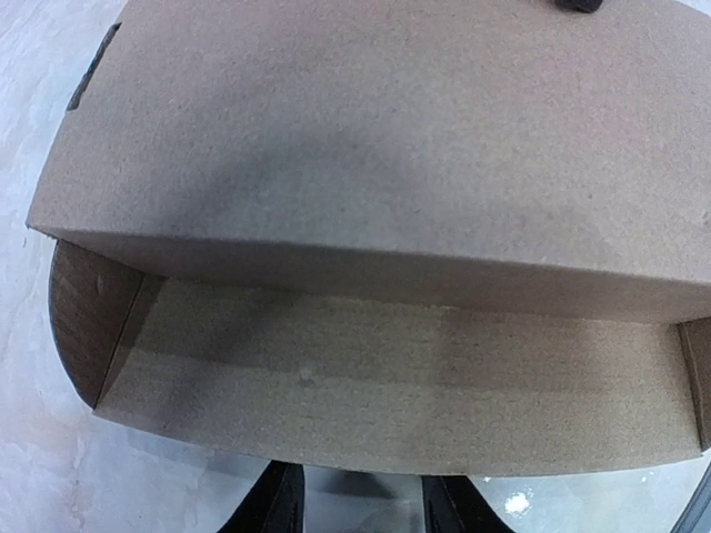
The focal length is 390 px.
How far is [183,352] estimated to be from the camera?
0.285 feet

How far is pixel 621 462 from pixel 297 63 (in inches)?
4.54

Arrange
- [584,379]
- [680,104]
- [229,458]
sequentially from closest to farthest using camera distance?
[680,104]
[584,379]
[229,458]

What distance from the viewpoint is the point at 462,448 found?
0.076 metres

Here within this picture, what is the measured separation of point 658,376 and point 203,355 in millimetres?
114

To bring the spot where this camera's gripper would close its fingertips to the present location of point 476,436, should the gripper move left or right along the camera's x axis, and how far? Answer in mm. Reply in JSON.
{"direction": "right", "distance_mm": 24}

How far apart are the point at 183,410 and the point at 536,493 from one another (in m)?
0.101

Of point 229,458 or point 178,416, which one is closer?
point 178,416

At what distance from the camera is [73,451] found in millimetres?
108

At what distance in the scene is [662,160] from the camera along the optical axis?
0.184ft

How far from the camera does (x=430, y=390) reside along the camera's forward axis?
80 millimetres

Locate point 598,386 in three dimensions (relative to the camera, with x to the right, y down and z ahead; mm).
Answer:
(57, 28, 78)

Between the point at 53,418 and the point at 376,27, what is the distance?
0.164 meters

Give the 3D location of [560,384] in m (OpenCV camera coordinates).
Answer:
(0.046, 0.027, 0.079)

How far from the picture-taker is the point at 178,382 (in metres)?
0.085

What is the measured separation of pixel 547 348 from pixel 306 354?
5.5 centimetres

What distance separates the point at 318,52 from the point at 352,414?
0.073 meters

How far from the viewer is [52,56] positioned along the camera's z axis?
156mm

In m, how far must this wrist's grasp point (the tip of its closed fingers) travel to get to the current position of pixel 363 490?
0.014

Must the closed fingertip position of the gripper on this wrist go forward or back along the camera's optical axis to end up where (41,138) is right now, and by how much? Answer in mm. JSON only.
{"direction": "forward", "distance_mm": 46}

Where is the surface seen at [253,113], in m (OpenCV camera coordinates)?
(-0.018, -0.027, 0.064)

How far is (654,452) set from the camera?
0.237 feet

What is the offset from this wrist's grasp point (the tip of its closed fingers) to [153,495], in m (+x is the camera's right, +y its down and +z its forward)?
(-0.069, 0.025, 0.009)

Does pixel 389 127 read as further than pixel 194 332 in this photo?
No

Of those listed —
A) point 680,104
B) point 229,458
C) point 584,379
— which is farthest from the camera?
point 229,458

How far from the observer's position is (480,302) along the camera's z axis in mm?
78
